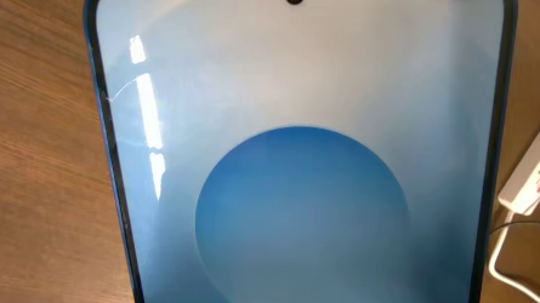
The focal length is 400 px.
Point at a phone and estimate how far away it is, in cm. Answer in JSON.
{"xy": [302, 92], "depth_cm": 7.2}
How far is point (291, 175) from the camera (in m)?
0.077
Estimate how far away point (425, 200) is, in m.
0.078
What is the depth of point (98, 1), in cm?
6.6
